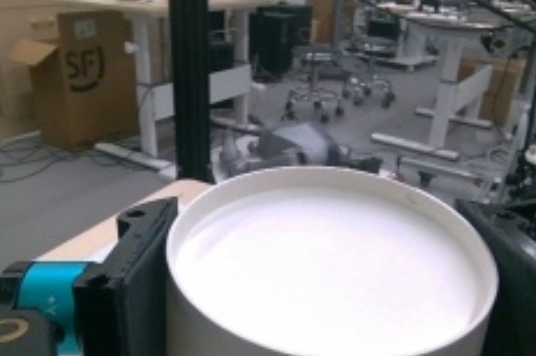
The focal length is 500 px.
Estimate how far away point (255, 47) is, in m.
4.161
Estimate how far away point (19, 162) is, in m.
2.423
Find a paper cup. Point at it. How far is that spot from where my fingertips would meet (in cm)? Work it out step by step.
Where the fingertips would meet: at (313, 263), depth ~ 11.4 cm
Paper cup: at (333, 287), depth ~ 8.8 cm
Forward = object depth - fingertip depth = 8.8 - 11.4 = -2.6 cm
Right of the fingertips ~ 0.1 cm
Down from the fingertips ~ 0.3 cm
Distance = sqrt(forward**2 + right**2 + down**2) = sqrt((-2.6)**2 + 0.1**2 + 0.3**2) = 2.6 cm
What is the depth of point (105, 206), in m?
2.069
